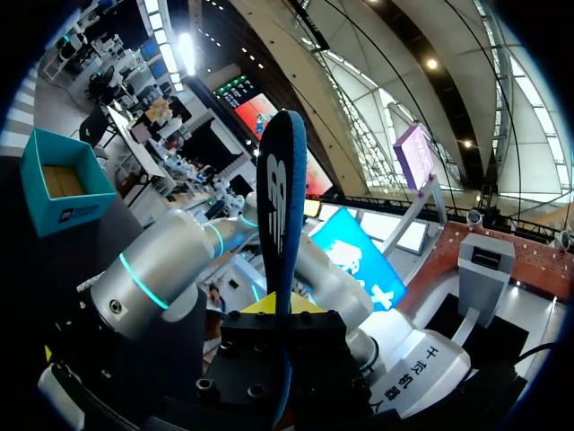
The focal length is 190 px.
[request] Estimate the distance between the camera and pixel (419, 303). In meters, please. Reply in plain English.
[reply] I'd estimate 1.62 m.
[request] Pixel (322, 176) — depth in meters? Reply in plain English.
[reply] I'd say 6.71 m.
[request] Checking: how far is pixel (221, 153) from my camera right now in meters? Reply in plain English.
[reply] Somewhere near 6.32 m.
[request] How far apart are pixel (221, 153) and pixel (348, 84) in real space, point to point in meters? Reply in plain English.
[reply] The distance is about 4.96 m.
